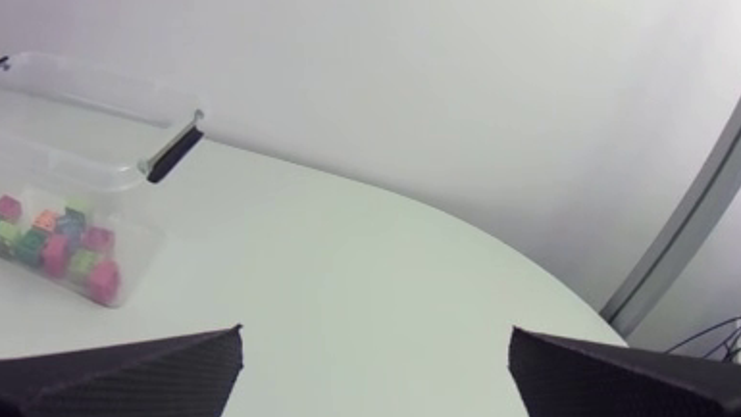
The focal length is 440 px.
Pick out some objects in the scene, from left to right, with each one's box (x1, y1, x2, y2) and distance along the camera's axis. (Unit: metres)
colored cube: [15, 229, 48, 267], 0.318 m
colored cube: [40, 234, 69, 279], 0.323 m
colored cube: [67, 248, 100, 284], 0.325 m
colored cube: [83, 227, 114, 254], 0.314 m
colored cube: [87, 259, 119, 306], 0.351 m

